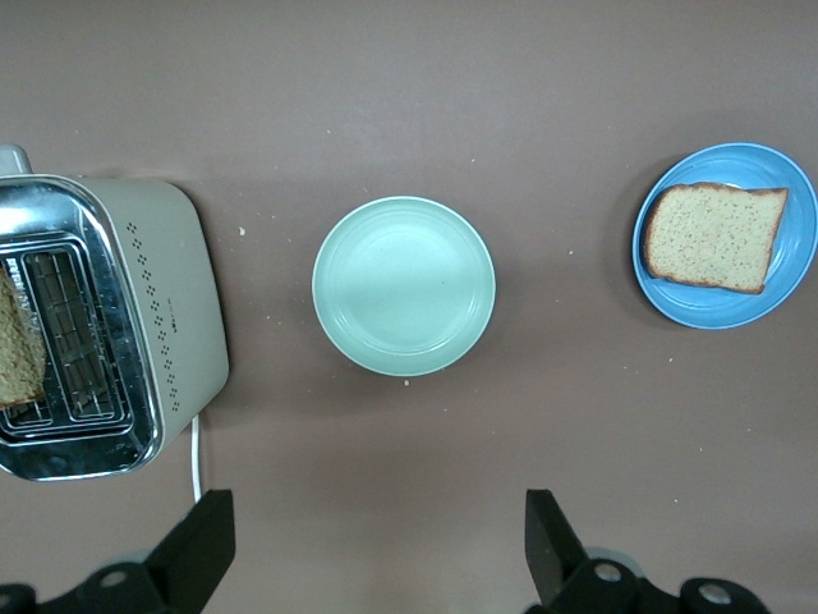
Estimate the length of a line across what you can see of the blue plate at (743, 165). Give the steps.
True span ≈ 19.9 cm
Edges: (725, 143), (725, 328)
Span in the image = 328 - 143 = 185 px
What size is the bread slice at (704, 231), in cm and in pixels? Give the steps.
True span ≈ 13.5 cm
Edges: (647, 223), (772, 242)
Span in the image = sqrt((772 - 647)^2 + (242 - 223)^2) = 126 px
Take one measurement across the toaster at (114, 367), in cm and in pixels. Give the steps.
True span ≈ 24.9 cm
Edges: (114, 179), (114, 473)
Span in the image = 473 - 179 = 294 px
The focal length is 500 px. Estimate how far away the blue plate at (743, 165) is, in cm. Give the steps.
Depth = focal length * true span / span in the image = 500 * 19.9 / 185 = 53.8 cm
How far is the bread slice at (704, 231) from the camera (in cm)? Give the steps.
Depth = focal length * true span / span in the image = 500 * 13.5 / 126 = 53.6 cm
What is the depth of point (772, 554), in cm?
64.7
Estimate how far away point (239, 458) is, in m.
0.618
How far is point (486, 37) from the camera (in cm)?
50.3
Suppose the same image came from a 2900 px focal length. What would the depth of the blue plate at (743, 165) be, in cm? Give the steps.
Depth = focal length * true span / span in the image = 2900 * 19.9 / 185 = 311.9 cm
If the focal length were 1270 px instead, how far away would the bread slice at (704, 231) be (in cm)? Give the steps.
Depth = focal length * true span / span in the image = 1270 * 13.5 / 126 = 136.1 cm
